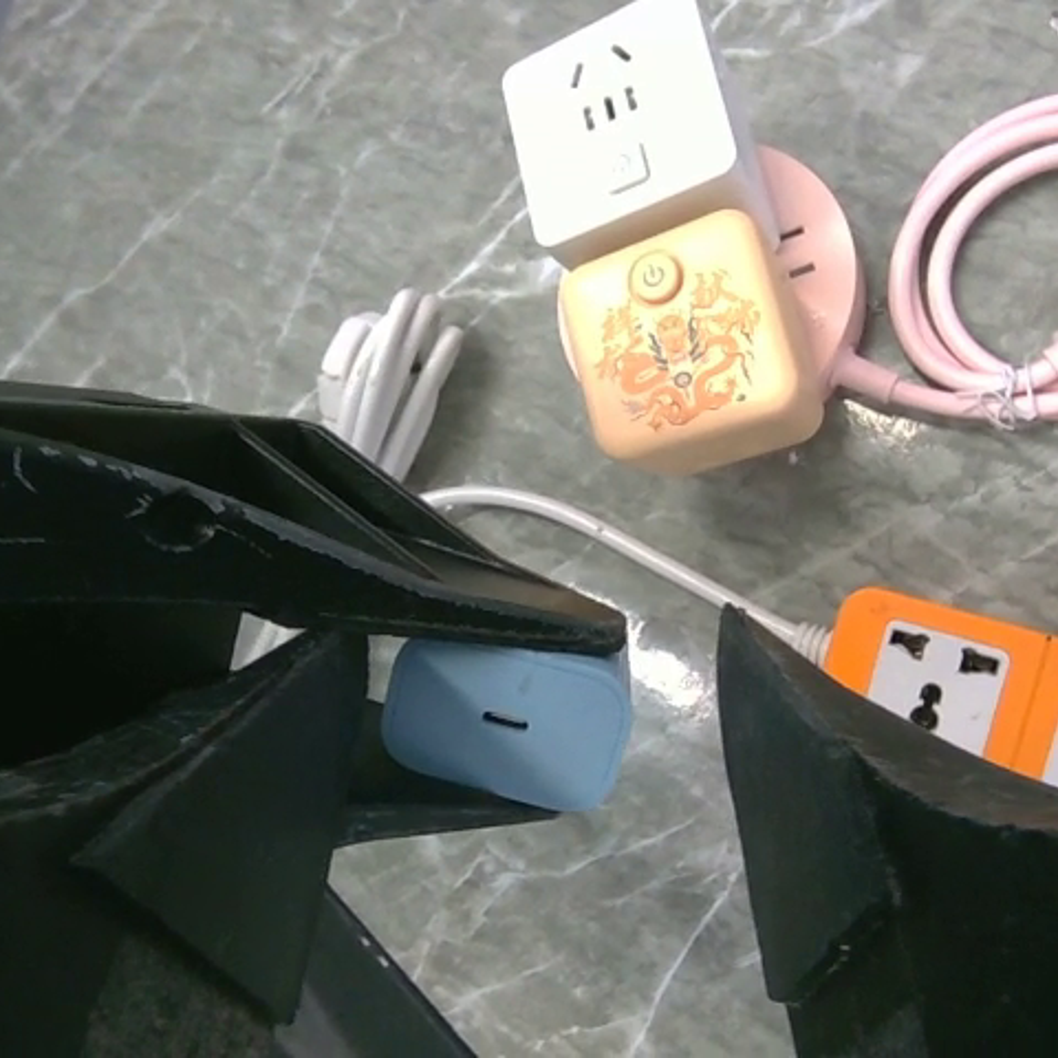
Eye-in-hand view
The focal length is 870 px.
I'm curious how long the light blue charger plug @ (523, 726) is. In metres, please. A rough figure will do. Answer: 0.04m
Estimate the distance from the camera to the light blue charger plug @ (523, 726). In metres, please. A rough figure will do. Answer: 0.15m
